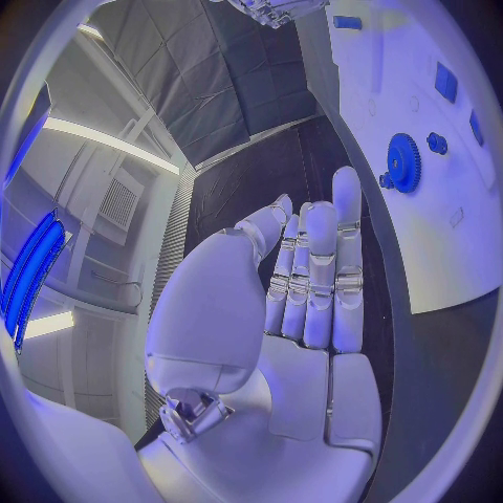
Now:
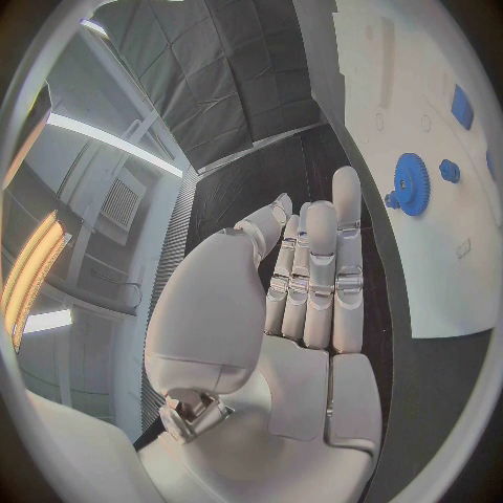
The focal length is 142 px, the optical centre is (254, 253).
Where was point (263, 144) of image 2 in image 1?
[260, 137]
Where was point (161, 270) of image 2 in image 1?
[162, 268]
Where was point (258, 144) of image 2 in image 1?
[255, 137]
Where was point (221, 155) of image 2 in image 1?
[218, 150]
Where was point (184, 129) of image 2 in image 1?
[181, 126]
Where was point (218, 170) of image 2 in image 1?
[216, 165]
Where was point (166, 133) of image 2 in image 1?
[162, 131]
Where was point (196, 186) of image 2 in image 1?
[194, 182]
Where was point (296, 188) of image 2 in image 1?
[293, 180]
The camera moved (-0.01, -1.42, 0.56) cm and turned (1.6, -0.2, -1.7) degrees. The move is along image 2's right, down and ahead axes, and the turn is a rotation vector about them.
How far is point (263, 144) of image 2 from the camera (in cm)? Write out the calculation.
Match in image 1: (260, 137)
Lens distortion: too large to triangulate
Estimated depth ~ 121.8 cm
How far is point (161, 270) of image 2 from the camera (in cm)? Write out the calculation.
Match in image 1: (162, 268)
Lens distortion: too large to triangulate
Estimated depth ~ 139.6 cm
